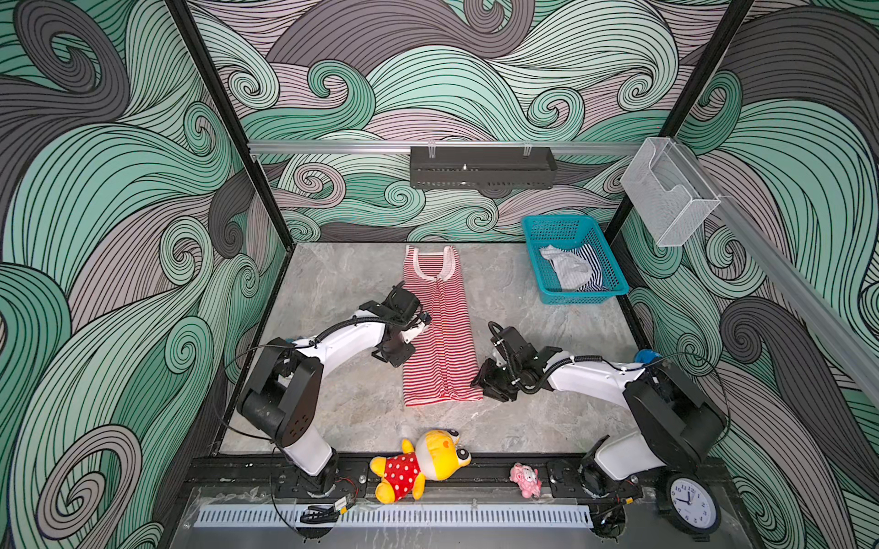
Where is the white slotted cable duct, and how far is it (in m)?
(225, 515), 0.713 m
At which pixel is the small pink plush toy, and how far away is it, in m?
(529, 480), 0.717 m
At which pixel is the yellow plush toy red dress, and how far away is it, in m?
(436, 455), 0.717 m
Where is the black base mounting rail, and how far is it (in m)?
(216, 481), 0.754 m
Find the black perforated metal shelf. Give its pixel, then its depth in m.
(527, 166), 0.970 m
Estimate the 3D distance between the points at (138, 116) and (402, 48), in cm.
56.7
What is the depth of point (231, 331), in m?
0.937
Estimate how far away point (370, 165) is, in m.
1.034
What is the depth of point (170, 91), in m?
0.718
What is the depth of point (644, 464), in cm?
53.5
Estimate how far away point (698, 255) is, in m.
0.850
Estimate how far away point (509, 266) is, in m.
1.175
